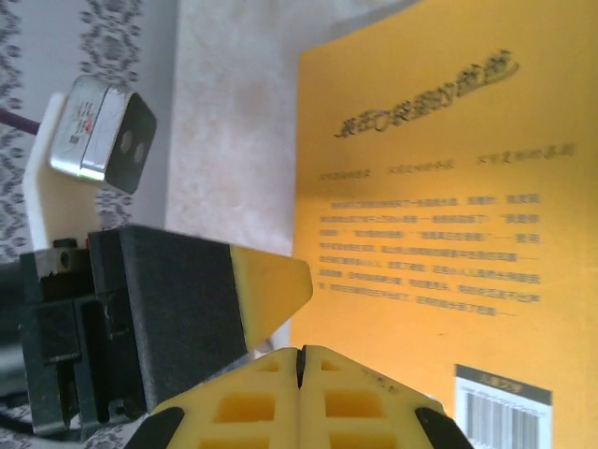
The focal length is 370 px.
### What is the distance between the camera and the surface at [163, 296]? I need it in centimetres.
About 11.6 cm.

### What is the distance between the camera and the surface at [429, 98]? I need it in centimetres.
About 16.2 cm.

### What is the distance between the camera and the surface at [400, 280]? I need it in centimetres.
About 17.5 cm.

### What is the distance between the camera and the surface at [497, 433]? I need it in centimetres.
About 14.1 cm.

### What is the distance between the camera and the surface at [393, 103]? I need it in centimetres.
About 17.7 cm.

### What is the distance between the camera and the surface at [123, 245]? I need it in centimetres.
About 11.7 cm.

